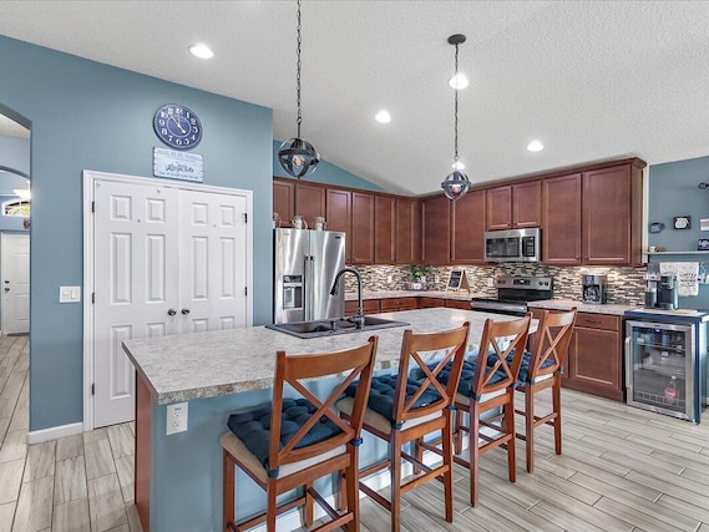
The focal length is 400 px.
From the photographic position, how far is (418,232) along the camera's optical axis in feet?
20.7

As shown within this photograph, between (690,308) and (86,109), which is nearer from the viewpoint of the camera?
(86,109)

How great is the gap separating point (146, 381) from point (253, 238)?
254cm

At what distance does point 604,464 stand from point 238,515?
242 centimetres

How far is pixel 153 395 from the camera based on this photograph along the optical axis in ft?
4.70

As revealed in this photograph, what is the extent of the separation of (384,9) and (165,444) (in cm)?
283

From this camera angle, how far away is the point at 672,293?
376 centimetres

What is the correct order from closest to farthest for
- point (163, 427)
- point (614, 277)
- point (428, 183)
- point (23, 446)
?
point (163, 427), point (23, 446), point (614, 277), point (428, 183)

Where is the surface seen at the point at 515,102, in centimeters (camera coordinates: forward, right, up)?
(365, 150, 153)

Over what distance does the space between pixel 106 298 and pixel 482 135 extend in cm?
394

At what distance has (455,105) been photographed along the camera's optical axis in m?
3.76

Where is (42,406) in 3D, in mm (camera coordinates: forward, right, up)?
(3114, -2373, -1074)

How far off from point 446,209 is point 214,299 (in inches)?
142

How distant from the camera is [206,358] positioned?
73.8 inches

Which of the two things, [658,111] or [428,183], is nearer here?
[658,111]

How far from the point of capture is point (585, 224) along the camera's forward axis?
4364mm

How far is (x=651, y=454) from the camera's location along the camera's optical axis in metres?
2.83

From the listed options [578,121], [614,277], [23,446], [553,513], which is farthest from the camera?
[614,277]

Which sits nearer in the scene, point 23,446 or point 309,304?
point 23,446

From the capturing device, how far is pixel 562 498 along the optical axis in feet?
7.43

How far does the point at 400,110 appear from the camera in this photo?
4059 mm

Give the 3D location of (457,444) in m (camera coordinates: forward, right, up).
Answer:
(2.66, 0.70, -1.20)

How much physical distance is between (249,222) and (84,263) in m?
1.40
